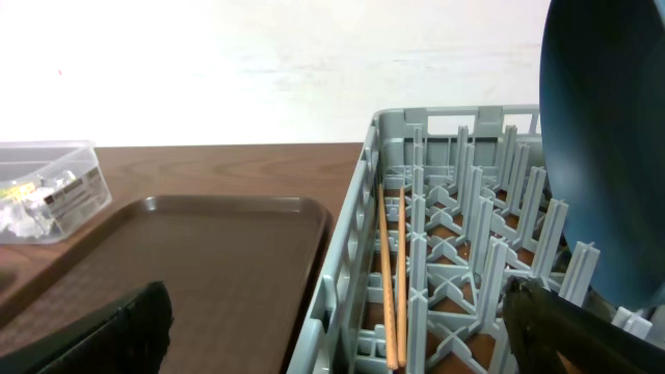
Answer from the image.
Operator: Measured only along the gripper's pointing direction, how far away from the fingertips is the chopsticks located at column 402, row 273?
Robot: Approximately 181 mm.
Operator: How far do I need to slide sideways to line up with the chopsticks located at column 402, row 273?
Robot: 67 mm to the right.
